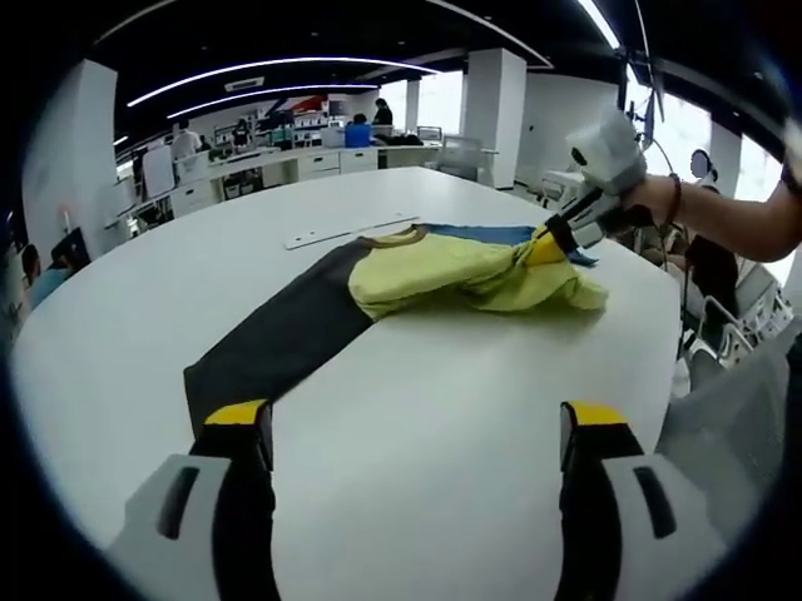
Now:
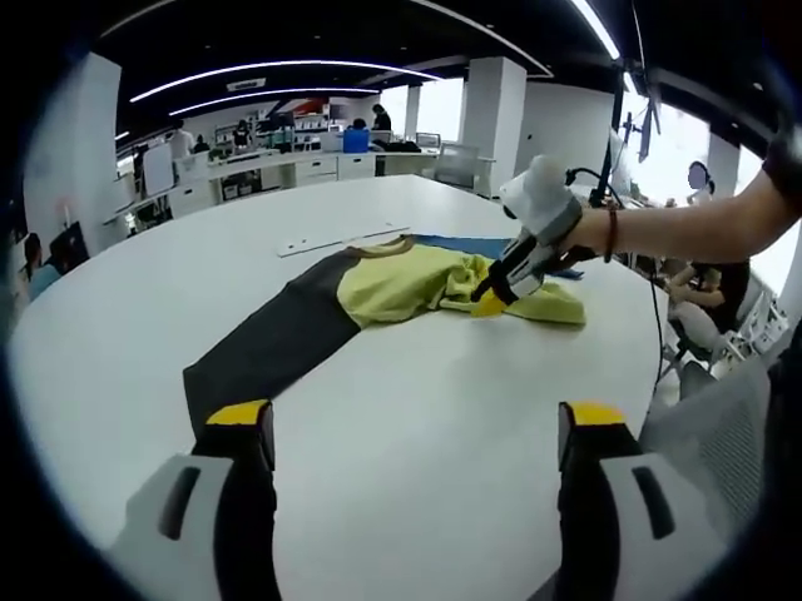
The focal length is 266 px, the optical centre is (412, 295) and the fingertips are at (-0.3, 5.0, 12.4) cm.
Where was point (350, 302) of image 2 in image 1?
[362, 293]
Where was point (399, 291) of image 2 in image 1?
[413, 281]
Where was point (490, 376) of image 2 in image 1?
[510, 367]
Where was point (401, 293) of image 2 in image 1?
[415, 283]
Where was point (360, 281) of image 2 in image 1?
[372, 271]
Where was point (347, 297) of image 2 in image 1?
[359, 288]
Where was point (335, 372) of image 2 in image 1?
[348, 367]
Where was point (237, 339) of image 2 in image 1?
[241, 335]
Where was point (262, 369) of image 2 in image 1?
[268, 366]
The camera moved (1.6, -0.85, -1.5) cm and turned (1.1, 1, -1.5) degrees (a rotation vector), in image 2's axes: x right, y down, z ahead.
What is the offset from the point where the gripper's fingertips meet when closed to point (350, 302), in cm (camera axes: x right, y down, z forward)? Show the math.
Same point in image 1: (362, 293)
Lens distortion: small
Without the rotation = (362, 293) rotated by (-1.1, -1, 1.5) degrees = (357, 297)
Parallax in x = 357 - 350 = 7 px, too small to triangulate
Depth ≈ 32.4 cm
Right of the camera ≈ -7.8 cm
Down from the camera ≈ 0.9 cm
From the fingertips = (right, down, depth) - fingertips = (-7.8, 0.9, 32.4) - (-0.3, 5.0, 12.4) = (-7.5, -4.1, 20.0) cm
Between the fingers? no
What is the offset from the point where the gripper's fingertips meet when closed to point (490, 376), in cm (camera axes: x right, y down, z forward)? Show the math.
Same point in image 1: (510, 367)
Lens distortion: too large to triangulate
Depth ≈ 26.0 cm
Right of the camera ≈ 8.1 cm
Down from the camera ≈ 8.4 cm
From the fingertips = (right, down, depth) - fingertips = (8.1, 8.4, 26.0) - (-0.3, 5.0, 12.4) = (8.4, 3.4, 13.6) cm
Between the fingers? no
